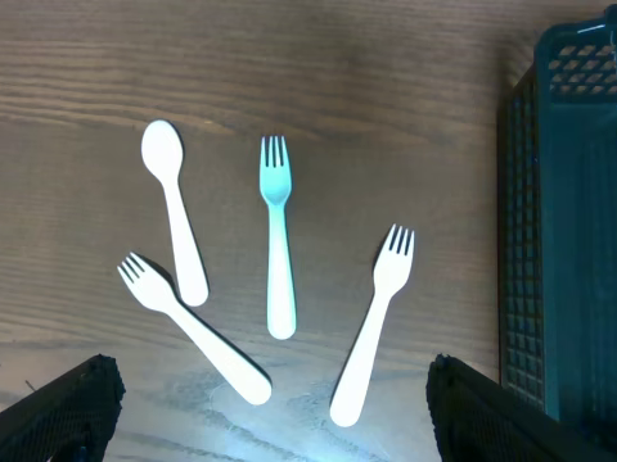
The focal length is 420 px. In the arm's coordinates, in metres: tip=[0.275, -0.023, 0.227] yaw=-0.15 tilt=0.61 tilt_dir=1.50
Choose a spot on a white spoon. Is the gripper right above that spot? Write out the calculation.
White spoon: pixel (161, 148)
Where the gripper would land: (284, 319)
Offset right in the image: about -0.104 m
Offset up in the image: about 0.141 m
Image right, in the arm's axes = (cos(yaw), sin(yaw)) = (cos(-0.15), sin(-0.15)) = (0.989, -0.149)
Image up, in the arm's axes = (-sin(yaw), cos(yaw)) = (0.149, 0.989)
Move = offset right * image right + offset up * image up = -0.104 * (0.989, -0.149) + 0.141 * (0.149, 0.989) = (-0.082, 0.155) m
New position = tip + move = (0.275, -0.023) + (-0.082, 0.155) = (0.193, 0.132) m
Distance to move = sqrt((-0.082)^2 + 0.155^2) = 0.175 m
Lined up (within 0.02 m)? 0.175 >= 0.02, so no
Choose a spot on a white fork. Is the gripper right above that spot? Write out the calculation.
White fork: pixel (392, 267)
Where the gripper would land: (284, 319)
Offset right in the image: about 0.084 m
Offset up in the image: about 0.041 m
Image right, in the arm's axes = (cos(yaw), sin(yaw)) = (cos(-0.15), sin(-0.15)) = (0.989, -0.149)
Image up, in the arm's axes = (-sin(yaw), cos(yaw)) = (0.149, 0.989)
Move = offset right * image right + offset up * image up = 0.084 * (0.989, -0.149) + 0.041 * (0.149, 0.989) = (0.089, 0.028) m
New position = tip + move = (0.275, -0.023) + (0.089, 0.028) = (0.364, 0.005) m
Distance to move = sqrt(0.089^2 + 0.028^2) = 0.093 m
Lined up (within 0.02 m)? 0.093 >= 0.02, so no
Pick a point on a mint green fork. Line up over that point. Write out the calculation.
Mint green fork: pixel (275, 173)
Where the gripper would land: (284, 319)
Offset right in the image: about -0.007 m
Offset up in the image: about 0.116 m
Image right, in the arm's axes = (cos(yaw), sin(yaw)) = (cos(-0.15), sin(-0.15)) = (0.989, -0.149)
Image up, in the arm's axes = (-sin(yaw), cos(yaw)) = (0.149, 0.989)
Move = offset right * image right + offset up * image up = -0.007 * (0.989, -0.149) + 0.116 * (0.149, 0.989) = (0.010, 0.116) m
New position = tip + move = (0.275, -0.023) + (0.010, 0.116) = (0.285, 0.093) m
Distance to move = sqrt(0.010^2 + 0.116^2) = 0.116 m
Already lined up (within 0.02 m)? 0.116 >= 0.02, so no
